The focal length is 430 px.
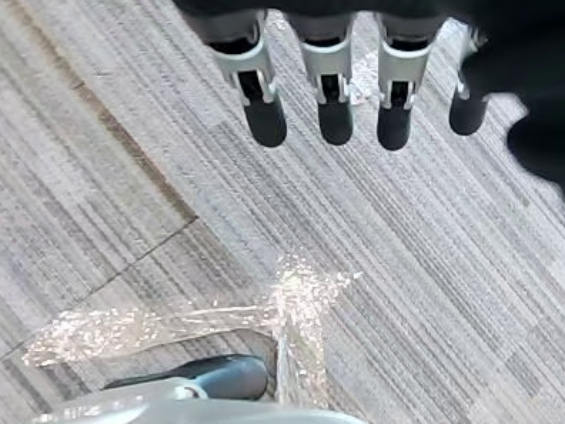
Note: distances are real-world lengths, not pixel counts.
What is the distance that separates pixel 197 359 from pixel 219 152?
263mm

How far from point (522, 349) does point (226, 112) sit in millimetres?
544

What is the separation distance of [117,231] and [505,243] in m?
0.54

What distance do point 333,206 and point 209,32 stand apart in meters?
0.50

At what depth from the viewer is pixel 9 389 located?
57.1 cm

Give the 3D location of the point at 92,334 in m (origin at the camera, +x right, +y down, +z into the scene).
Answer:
(-0.223, 0.145, 0.578)

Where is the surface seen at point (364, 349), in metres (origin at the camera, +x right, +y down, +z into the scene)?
(0.111, 0.183, 0.581)

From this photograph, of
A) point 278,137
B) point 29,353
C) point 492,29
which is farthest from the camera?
point 29,353

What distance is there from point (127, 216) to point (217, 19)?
1.693ft

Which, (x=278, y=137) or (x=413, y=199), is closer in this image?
(x=278, y=137)

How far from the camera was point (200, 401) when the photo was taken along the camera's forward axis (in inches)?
9.48

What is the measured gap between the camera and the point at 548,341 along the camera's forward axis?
1.986 feet

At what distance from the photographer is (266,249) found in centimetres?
59.0

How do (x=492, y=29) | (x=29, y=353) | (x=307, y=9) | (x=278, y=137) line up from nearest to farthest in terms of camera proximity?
(x=492, y=29) → (x=307, y=9) → (x=278, y=137) → (x=29, y=353)

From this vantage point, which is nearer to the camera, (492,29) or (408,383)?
(492,29)

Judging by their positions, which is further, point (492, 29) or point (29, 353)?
point (29, 353)

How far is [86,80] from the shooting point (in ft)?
1.96

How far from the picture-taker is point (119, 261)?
23.02 inches

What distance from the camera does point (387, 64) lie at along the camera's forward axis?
0.465 ft

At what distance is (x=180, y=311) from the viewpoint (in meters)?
0.58

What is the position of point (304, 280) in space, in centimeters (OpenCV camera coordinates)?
(3.2, 9.1, 58.9)

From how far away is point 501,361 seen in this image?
1.949ft

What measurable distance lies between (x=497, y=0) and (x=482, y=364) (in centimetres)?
64.3
